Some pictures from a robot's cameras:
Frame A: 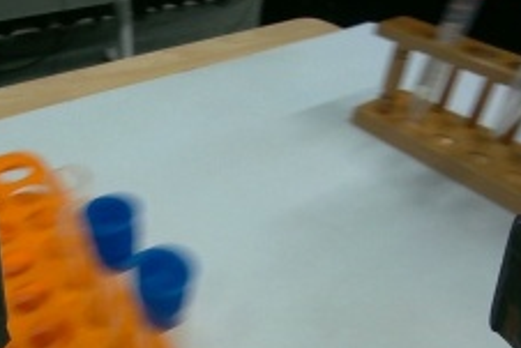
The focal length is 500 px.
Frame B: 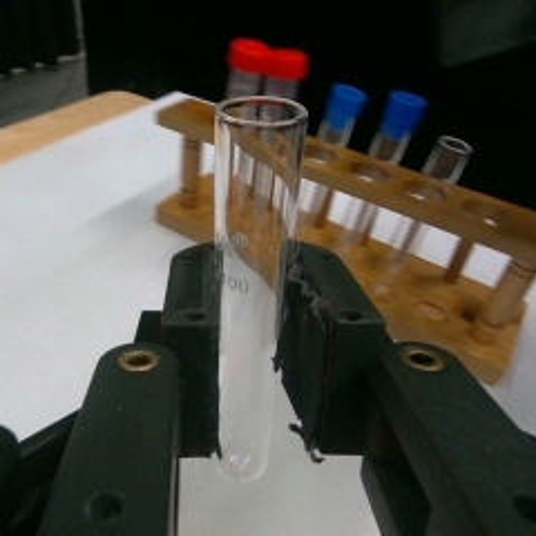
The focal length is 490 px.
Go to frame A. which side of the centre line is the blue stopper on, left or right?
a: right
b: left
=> b
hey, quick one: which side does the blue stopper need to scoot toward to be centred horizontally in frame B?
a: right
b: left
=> b
